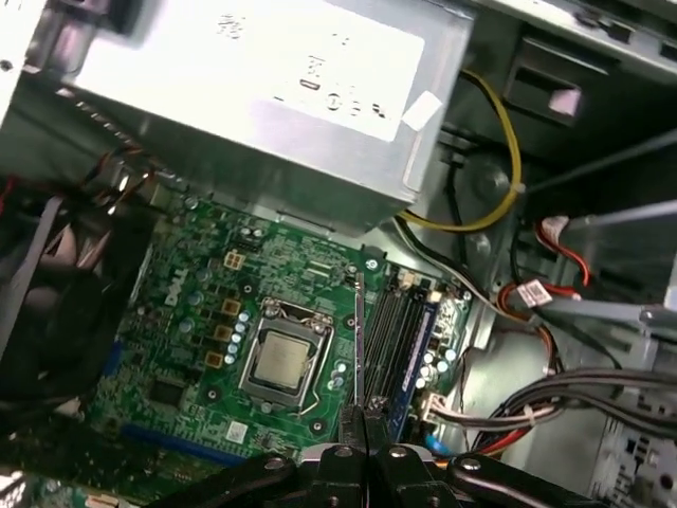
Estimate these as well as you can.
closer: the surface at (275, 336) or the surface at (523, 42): the surface at (523, 42)
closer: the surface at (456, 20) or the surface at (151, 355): the surface at (456, 20)
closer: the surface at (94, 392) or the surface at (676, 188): the surface at (676, 188)
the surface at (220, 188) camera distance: 28.3 centimetres
